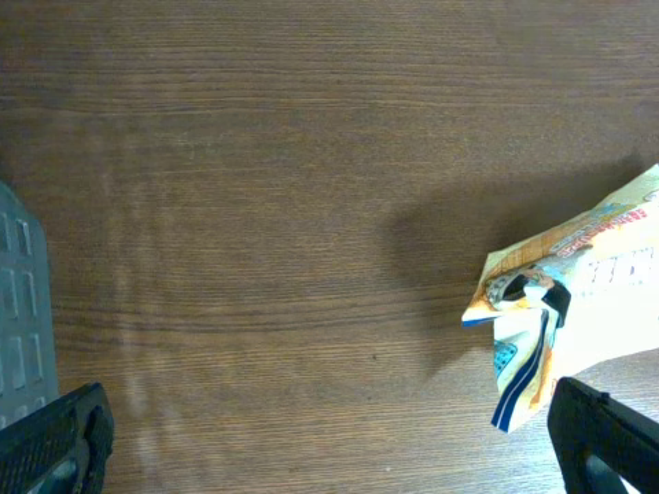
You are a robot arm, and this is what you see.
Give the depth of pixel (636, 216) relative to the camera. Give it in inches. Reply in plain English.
About 11.4 in from the camera.

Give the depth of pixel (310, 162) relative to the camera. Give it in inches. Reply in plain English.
About 13.2 in from the camera.

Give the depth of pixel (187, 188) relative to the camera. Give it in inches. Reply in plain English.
About 12.9 in from the camera.

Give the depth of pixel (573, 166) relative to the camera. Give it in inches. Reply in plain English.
About 13.9 in from the camera.

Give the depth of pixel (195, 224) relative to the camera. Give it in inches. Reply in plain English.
About 12.8 in from the camera.

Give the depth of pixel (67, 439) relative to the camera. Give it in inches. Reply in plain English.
About 3.3 in from the camera.

